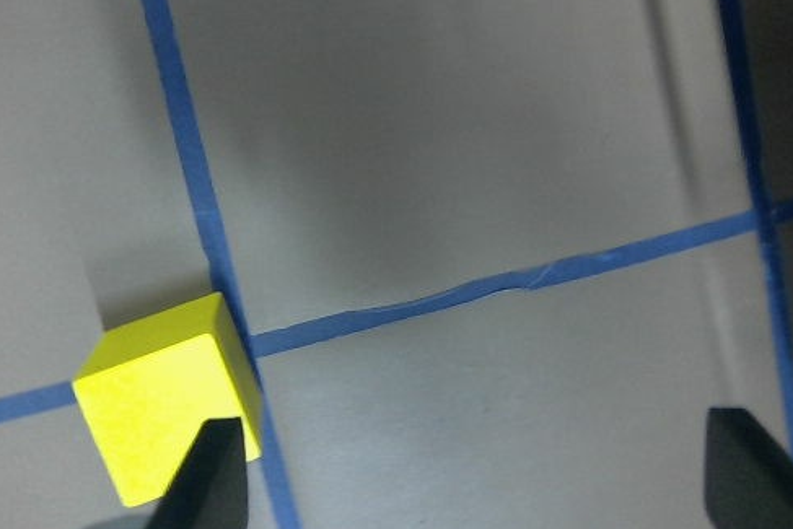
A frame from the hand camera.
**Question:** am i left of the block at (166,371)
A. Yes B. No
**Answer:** B

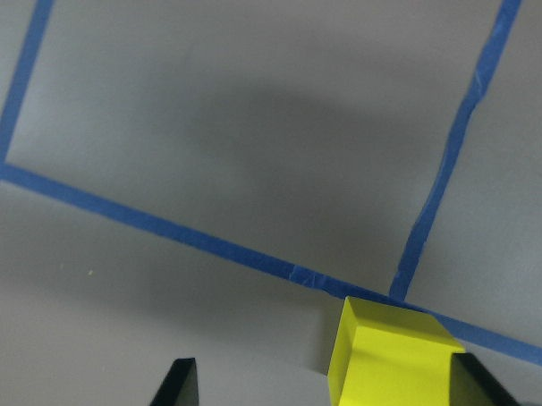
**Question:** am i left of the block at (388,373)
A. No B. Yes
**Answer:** B

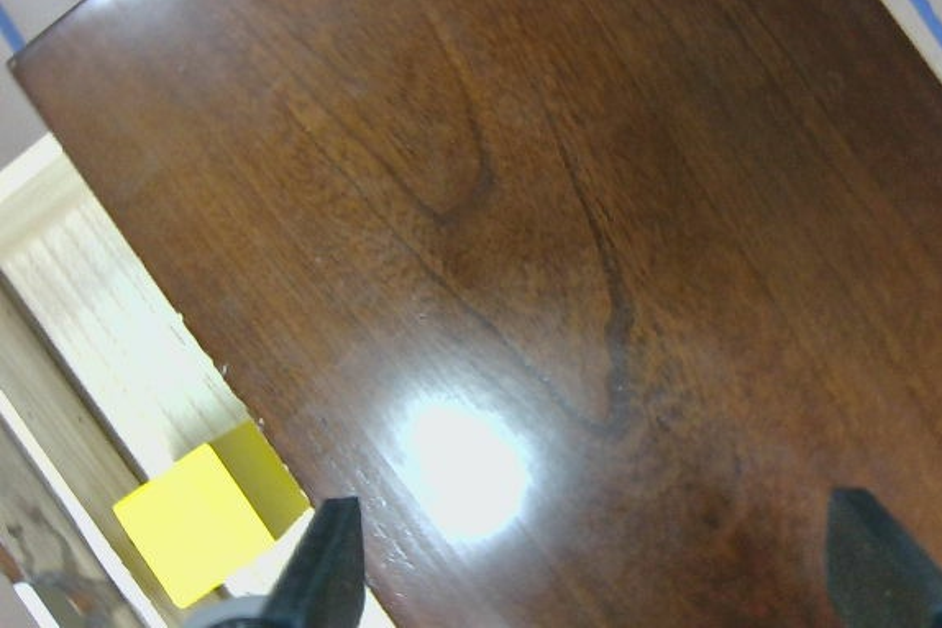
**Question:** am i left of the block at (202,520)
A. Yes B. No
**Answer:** B

